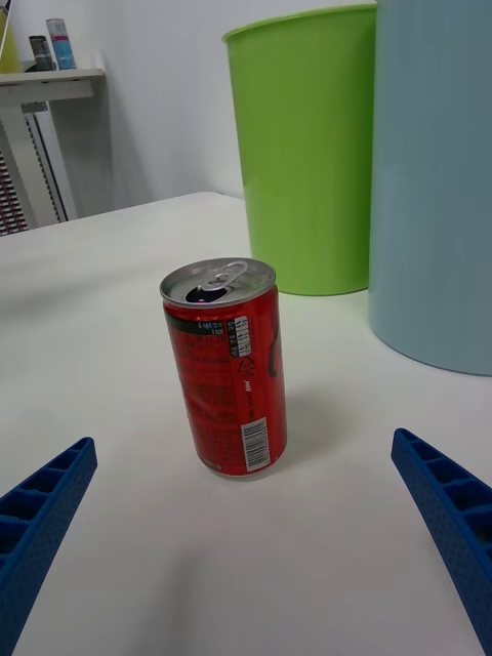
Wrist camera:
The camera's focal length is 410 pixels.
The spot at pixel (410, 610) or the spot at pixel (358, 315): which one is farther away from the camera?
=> spot at pixel (358, 315)
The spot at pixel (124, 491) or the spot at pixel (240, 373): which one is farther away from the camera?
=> spot at pixel (124, 491)
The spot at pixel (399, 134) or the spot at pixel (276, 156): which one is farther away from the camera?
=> spot at pixel (276, 156)
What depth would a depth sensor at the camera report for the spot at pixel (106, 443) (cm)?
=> 24.4
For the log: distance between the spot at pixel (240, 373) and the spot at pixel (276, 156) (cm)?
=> 23.5
